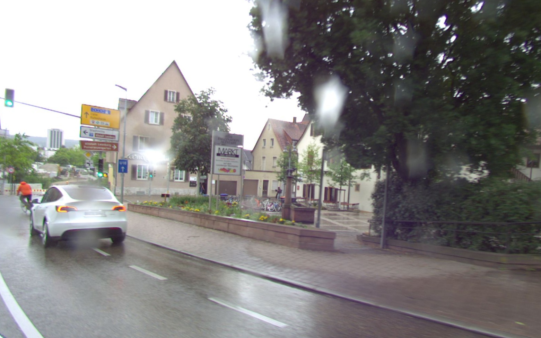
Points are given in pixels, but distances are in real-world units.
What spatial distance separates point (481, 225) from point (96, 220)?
8831 millimetres

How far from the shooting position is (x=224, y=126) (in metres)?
21.0

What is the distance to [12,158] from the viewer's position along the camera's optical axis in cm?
4122

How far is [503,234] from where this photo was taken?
6889 millimetres

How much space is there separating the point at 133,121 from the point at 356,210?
26.6m

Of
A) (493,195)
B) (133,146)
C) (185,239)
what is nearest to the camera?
(493,195)

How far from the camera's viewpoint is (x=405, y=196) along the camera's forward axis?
36.8 ft

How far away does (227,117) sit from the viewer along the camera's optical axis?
22966 millimetres

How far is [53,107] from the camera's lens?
2018cm

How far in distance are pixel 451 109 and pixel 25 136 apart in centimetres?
4822

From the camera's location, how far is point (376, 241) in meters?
11.2

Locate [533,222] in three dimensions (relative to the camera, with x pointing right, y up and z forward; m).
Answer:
(4.88, -0.97, 6.16)

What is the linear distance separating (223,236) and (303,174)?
25560mm

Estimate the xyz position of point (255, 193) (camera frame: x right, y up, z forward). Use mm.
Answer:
(-1983, -3256, 47375)

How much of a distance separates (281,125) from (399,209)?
43348 millimetres

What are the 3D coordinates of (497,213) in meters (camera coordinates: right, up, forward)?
(4.74, -0.91, 6.98)

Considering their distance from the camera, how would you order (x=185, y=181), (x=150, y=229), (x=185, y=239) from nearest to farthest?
(x=185, y=239) < (x=150, y=229) < (x=185, y=181)

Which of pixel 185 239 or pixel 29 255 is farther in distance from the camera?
pixel 185 239

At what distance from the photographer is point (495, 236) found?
6993 mm

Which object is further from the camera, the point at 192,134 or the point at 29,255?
the point at 192,134

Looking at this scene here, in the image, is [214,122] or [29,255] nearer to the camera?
[29,255]

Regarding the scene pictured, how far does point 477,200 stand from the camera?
7.48 meters

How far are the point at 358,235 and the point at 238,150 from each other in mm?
6587
